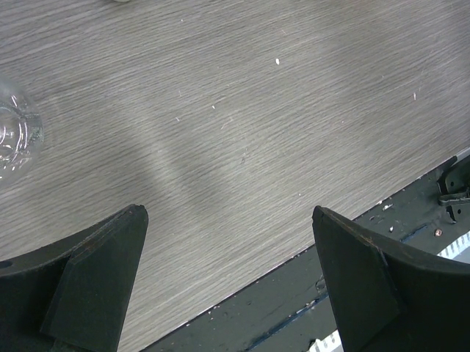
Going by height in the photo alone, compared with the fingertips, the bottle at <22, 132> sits higher.
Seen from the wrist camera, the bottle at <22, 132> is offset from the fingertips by 16 cm to the left.
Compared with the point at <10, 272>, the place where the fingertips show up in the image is higher.
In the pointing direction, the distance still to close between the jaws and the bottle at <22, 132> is 8 cm.
